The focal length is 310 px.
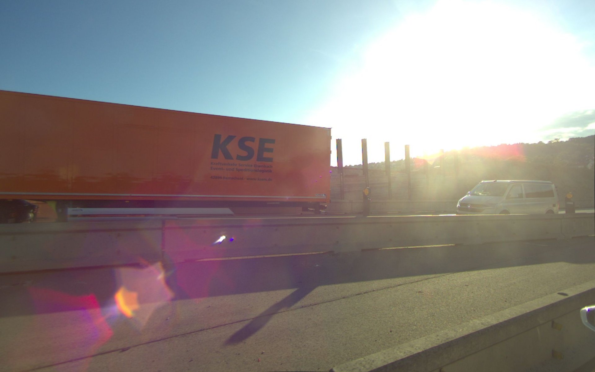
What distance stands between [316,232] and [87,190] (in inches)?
307

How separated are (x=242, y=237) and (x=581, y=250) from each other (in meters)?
8.41

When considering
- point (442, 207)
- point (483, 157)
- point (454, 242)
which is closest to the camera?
point (454, 242)

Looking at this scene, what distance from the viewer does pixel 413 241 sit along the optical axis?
26.0ft

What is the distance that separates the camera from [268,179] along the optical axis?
39.8 feet

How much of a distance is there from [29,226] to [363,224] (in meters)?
6.55

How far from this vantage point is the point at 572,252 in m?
7.48

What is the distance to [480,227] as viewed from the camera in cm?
891

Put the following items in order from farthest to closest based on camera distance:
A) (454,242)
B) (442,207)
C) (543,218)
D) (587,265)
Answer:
(442,207), (543,218), (454,242), (587,265)

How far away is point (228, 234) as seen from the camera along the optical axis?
20.8ft

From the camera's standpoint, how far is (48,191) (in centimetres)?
938

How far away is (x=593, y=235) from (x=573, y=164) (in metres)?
62.9

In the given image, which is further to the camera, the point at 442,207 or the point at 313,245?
the point at 442,207

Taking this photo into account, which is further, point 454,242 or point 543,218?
point 543,218

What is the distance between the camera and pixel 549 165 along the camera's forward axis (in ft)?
156

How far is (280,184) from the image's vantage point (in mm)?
12317

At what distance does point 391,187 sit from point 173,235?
89.8 ft

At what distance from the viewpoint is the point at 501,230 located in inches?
362

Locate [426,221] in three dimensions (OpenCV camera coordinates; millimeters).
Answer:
(3411, 855, 8211)

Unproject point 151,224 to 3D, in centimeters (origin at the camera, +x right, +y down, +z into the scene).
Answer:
(-281, 66, 578)

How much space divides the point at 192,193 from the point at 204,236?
528 cm

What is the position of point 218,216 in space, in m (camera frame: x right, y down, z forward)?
(-1.70, 0.57, 6.36)

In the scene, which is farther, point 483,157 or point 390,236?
point 483,157
